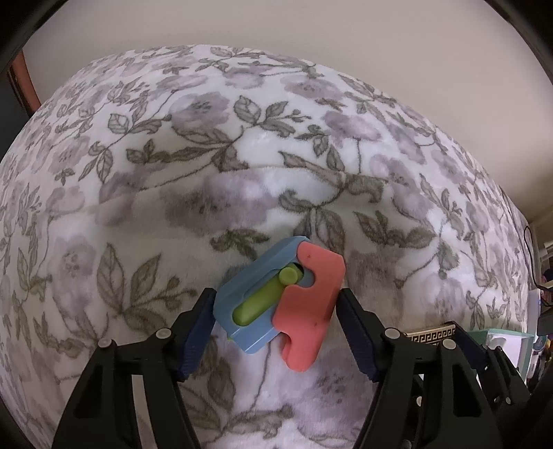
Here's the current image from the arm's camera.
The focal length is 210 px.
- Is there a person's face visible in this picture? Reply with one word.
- No
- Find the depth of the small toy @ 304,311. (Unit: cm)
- I'd estimate 10.5cm.
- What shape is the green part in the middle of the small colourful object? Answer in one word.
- Cylindrical
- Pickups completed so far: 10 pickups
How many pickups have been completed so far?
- So far, 10 pickups have been completed.
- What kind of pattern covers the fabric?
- Grey flowers and leaves
